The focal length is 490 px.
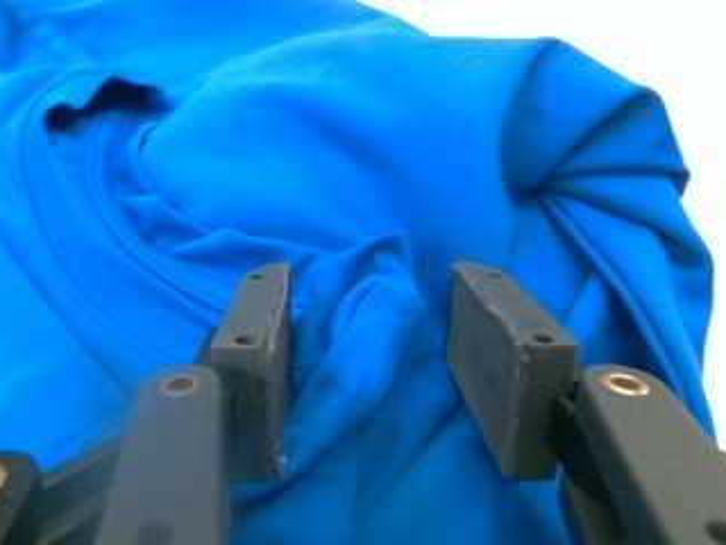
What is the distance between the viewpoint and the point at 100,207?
12.6 centimetres

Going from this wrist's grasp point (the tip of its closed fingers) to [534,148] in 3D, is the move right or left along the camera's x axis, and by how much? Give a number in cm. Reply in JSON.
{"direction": "right", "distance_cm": 3.5}

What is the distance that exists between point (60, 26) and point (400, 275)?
17.9 centimetres

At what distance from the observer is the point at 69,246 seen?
4.72 inches

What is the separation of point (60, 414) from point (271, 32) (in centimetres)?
14.8

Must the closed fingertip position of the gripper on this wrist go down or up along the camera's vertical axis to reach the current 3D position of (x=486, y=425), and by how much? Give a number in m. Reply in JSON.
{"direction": "down", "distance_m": 0.018}

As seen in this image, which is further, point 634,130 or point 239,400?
point 634,130

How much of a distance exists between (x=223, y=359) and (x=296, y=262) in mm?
42

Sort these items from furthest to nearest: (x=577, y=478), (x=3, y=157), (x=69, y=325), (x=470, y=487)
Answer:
1. (x=3, y=157)
2. (x=69, y=325)
3. (x=470, y=487)
4. (x=577, y=478)

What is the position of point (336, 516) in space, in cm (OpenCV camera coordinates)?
(-0.5, 4.1, 8.3)

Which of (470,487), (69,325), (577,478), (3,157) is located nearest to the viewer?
(577,478)

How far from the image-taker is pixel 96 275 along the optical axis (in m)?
0.11

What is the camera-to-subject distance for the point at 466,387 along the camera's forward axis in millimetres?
88

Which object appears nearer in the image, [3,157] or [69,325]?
[69,325]

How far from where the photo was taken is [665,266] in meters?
0.10

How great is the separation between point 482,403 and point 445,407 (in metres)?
0.01

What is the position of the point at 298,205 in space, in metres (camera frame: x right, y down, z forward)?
(-0.015, -0.015, 0.113)

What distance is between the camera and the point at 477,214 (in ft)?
0.34

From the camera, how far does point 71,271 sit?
116mm

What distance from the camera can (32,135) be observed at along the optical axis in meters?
0.15

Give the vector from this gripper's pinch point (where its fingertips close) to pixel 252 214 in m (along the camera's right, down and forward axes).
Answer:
(-0.026, -0.020, 0.001)

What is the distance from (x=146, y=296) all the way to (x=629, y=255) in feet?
0.33

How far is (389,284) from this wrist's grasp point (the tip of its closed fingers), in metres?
0.01

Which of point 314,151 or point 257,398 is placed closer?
point 257,398

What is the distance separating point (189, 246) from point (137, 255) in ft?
0.04

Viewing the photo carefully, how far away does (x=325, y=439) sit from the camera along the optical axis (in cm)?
8.6

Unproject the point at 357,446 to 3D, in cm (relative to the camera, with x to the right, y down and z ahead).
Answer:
(-0.1, 3.1, 8.8)
